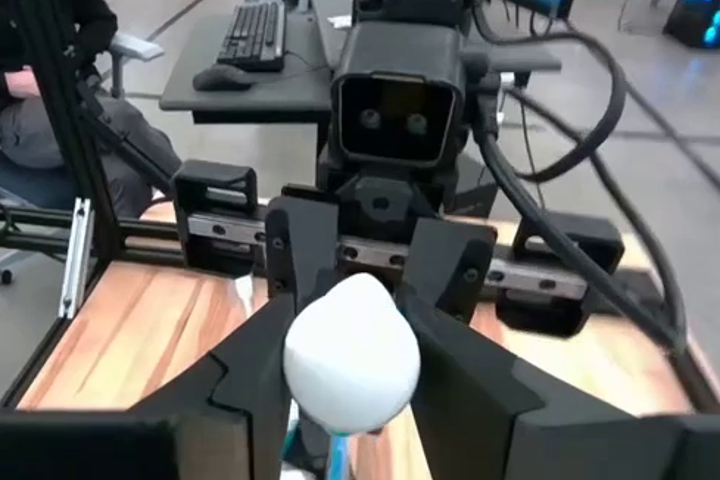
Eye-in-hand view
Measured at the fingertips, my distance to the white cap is 3.1 cm.
